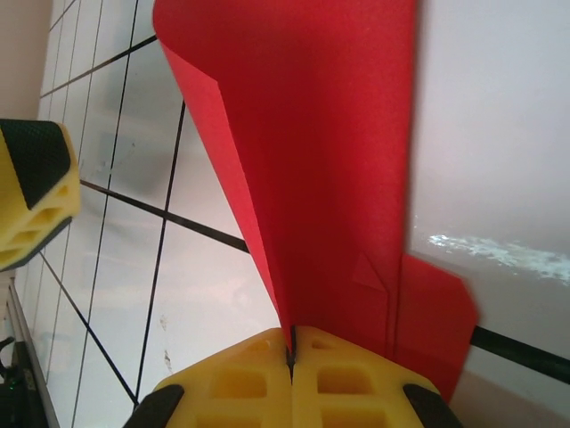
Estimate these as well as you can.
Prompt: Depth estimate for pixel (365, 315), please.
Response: 0.088 meters

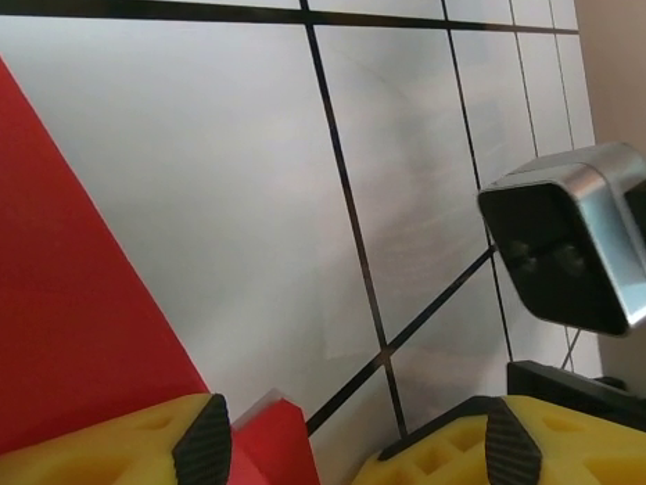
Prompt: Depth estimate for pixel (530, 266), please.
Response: 0.137 meters

